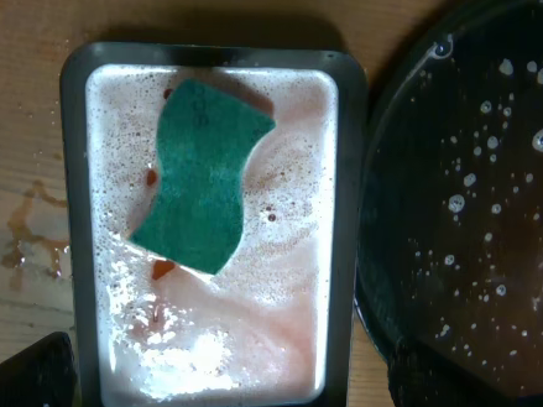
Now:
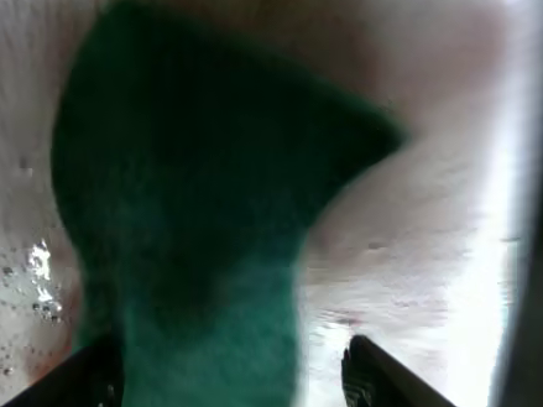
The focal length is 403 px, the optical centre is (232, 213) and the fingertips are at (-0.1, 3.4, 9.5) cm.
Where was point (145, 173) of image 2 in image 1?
[190, 133]
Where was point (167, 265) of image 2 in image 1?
[194, 166]
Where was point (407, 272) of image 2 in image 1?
[295, 188]
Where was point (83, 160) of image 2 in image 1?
[168, 129]
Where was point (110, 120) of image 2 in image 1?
[179, 116]
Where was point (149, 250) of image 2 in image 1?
[188, 160]
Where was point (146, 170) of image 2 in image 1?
[190, 132]
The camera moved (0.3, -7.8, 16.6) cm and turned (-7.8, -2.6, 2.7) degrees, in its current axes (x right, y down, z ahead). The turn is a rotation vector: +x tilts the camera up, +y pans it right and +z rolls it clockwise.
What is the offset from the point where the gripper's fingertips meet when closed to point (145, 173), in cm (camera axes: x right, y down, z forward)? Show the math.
Same point in image 1: (190, 133)
Lens distortion: small
With the camera's turn undone = (190, 133) rotated by (7.8, 2.6, -2.7) degrees = (202, 76)
Parallax in y = 76 − 173 = -97 px
Pixels from centre = 76 − 213 = -137 px
Depth = (focal length × move down − pixels from centre × move ahead) / parallax = (403 × (-7.8) − (-137) × 16.6) / (-97) = (-3143.4 − (-2274.2)) / (-97) = -869.2 / (-97) = 9.0 cm
Right of the camera = (x − centre x) × depth / focal length = (145 − 232) × 9.0 / 403 = -1.9 cm
Down from the camera = (y − centre y) × depth / focal length = (173 − 213) × 9.0 / 403 = -0.9 cm
Offset = (right, down, depth) − fingertips = (-1.9, -0.9, 9.0) − (-0.1, 3.4, 9.5) = (-1.8, -4.3, -0.5) cm
If I closed now, would that point be between the fingertips? no
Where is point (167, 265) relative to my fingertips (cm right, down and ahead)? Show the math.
Same point in image 1: (194, 166)
Lens distortion: small
With the camera's turn undone = (194, 166) rotated by (7.8, 2.6, -2.7) degrees = (208, 111)
Parallax in y = 111 − 265 = -154 px
Pixels from centre = 111 − 213 = -102 px
Depth = (focal length × move down − pixels from centre × move ahead) / parallax = (403 × (-7.8) − (-102) × 16.6) / (-154) = (-3143.4 − (-1693.2)) / (-154) = -1450.2 / (-154) = 9.4 cm
Right of the camera = (x − centre x) × depth / focal length = (167 − 232) × 9.4 / 403 = -1.5 cm
Down from the camera = (y − centre y) × depth / focal length = (265 − 213) × 9.4 / 403 = 1.2 cm
Offset = (right, down, depth) − fingertips = (-1.5, 1.2, 9.4) − (-0.1, 3.4, 9.5) = (-1.4, -2.2, -0.1) cm
If I closed now, would that point be between the fingertips? no
